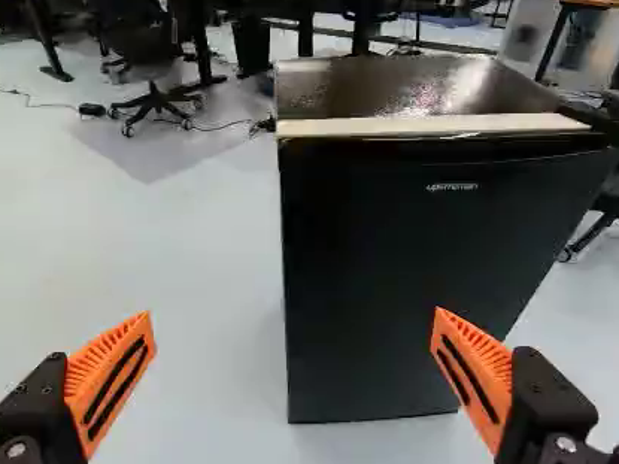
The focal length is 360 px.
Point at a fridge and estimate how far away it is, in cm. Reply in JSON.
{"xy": [413, 294], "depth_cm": 62.7}
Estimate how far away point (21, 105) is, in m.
2.790
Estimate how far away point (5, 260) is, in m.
1.430
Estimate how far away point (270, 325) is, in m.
1.173
